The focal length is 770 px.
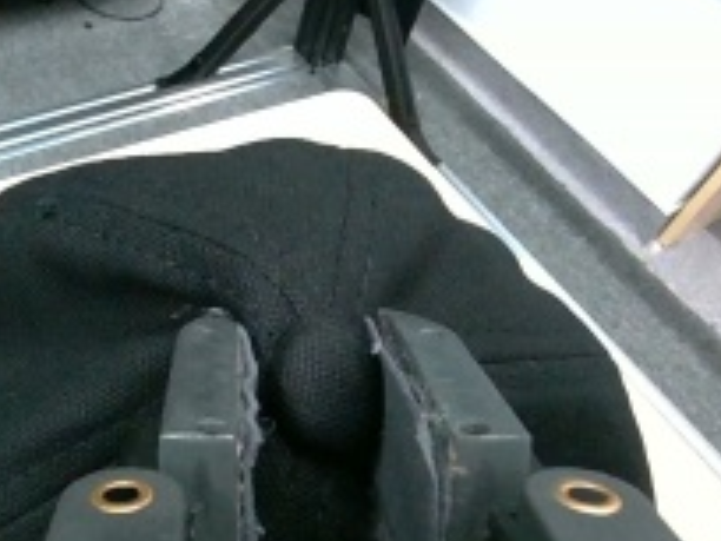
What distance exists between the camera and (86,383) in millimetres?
115

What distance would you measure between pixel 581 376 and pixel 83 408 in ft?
0.272

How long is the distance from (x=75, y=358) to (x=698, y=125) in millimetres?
1478

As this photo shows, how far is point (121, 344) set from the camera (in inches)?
4.70

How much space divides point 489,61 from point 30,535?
1712 millimetres

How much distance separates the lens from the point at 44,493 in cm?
11.0

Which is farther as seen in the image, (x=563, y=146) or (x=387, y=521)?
(x=563, y=146)

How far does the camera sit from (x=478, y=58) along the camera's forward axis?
173.5 cm

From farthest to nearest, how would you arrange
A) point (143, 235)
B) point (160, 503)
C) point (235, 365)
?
point (143, 235) > point (235, 365) > point (160, 503)

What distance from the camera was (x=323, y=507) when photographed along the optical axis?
0.103 m

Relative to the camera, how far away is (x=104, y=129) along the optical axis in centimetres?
140.8

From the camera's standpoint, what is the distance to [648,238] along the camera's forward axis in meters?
1.580

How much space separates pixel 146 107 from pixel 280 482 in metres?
1.474

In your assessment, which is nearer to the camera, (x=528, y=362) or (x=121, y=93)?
(x=528, y=362)

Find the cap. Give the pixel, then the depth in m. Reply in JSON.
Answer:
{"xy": [12, 380], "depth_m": 0.121}

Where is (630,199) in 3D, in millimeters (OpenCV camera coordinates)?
(511, -132, 1583)

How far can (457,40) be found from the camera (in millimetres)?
1762

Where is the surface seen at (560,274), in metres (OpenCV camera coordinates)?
(0.361, 0.010, 1.492)
